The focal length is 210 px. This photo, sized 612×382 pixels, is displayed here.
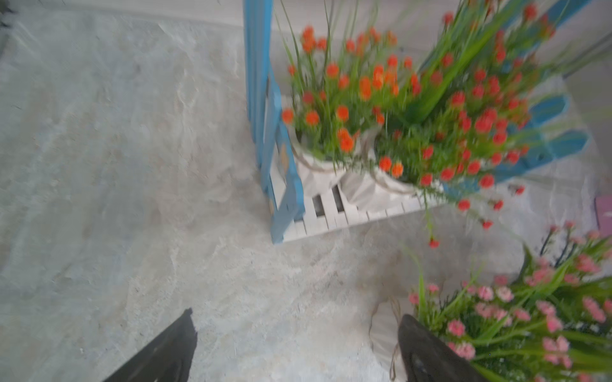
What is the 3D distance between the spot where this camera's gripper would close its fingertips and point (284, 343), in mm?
192

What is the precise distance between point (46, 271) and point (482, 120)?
43.4 centimetres

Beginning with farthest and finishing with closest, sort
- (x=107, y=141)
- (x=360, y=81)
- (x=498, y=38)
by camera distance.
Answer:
(x=107, y=141) → (x=498, y=38) → (x=360, y=81)

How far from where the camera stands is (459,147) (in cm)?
16.5

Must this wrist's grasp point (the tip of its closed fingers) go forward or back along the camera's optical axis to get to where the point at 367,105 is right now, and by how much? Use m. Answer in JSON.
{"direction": "forward", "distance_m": 0.069}

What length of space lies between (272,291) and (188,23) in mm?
433

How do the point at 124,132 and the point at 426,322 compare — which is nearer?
the point at 426,322

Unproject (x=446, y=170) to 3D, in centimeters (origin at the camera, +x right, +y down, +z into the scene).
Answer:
(11.2, -1.8, 16.4)

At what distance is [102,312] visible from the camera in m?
0.228

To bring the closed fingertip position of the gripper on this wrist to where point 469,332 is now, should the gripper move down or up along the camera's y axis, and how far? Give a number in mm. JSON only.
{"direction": "down", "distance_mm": 47}

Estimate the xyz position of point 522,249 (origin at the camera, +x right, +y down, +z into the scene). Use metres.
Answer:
(0.366, 0.082, 0.352)

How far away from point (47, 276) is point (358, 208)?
0.366 m

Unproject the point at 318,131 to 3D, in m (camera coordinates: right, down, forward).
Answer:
(0.014, -0.048, 0.172)

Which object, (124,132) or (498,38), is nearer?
(498,38)

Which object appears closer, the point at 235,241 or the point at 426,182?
the point at 426,182

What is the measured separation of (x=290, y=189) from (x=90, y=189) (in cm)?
27.1

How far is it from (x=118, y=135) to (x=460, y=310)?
42.4 cm

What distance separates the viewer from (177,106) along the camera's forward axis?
0.316 m

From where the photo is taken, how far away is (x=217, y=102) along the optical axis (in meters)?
0.331

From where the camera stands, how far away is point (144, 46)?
1.109 feet

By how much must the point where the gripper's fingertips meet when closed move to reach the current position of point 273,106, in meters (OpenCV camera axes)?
(-0.020, -0.113, 0.065)

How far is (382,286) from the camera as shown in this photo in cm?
29.1

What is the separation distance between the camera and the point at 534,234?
1.198 feet

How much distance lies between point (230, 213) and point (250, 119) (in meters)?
0.133

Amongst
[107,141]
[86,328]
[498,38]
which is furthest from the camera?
[107,141]

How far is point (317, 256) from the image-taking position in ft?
0.942

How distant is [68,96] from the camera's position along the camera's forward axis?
11.52 inches
